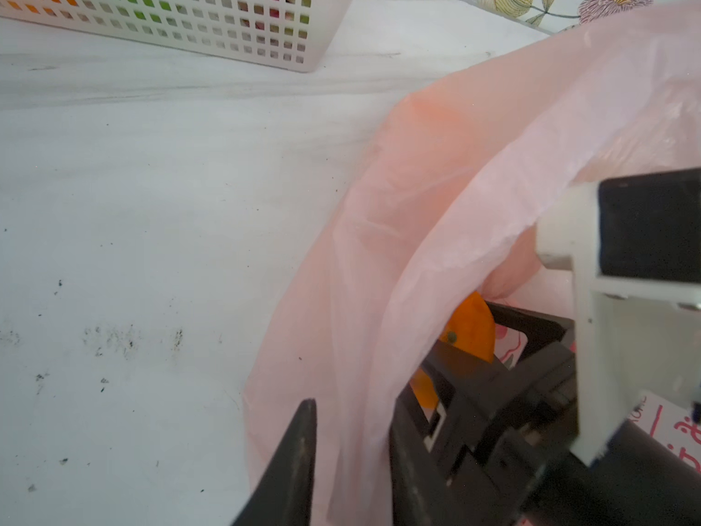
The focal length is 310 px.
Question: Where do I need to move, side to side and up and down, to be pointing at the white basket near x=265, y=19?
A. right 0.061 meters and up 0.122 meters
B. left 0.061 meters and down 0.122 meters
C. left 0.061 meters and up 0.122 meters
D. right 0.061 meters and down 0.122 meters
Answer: C

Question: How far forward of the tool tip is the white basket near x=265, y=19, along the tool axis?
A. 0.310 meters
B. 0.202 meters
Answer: B

